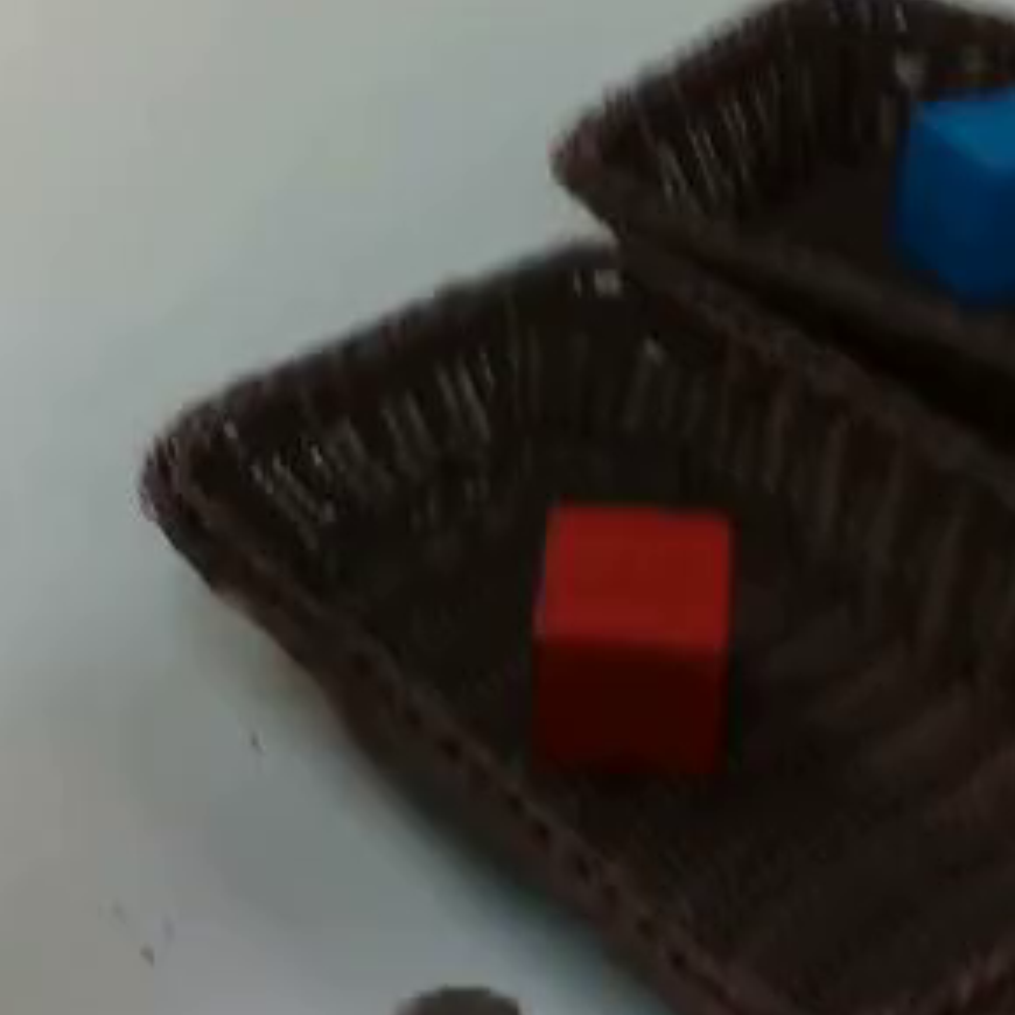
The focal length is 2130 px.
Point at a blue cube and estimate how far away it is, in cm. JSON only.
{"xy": [1006, 180], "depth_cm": 68.6}
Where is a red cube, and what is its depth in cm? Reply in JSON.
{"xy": [635, 600], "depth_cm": 53.7}
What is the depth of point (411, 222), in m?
0.80
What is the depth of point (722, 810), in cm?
55.0
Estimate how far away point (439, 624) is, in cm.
60.6
